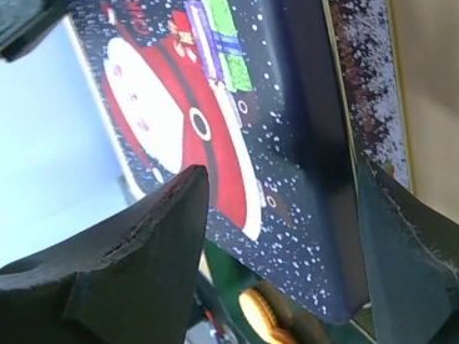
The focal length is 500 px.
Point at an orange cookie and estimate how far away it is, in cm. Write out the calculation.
Position in the image: (256, 310)
Edges: (244, 291), (270, 332)
Size in the image = √((270 − 244)² + (332 − 291)²) = 49 px
Actual size ≈ 3.9 cm
Distance from the camera = focal length × actual size ÷ size in the image = 500 × 3.9 ÷ 49 = 39.8 cm
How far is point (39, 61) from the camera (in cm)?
69.5
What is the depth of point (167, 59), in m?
0.187
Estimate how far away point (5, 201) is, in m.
0.726
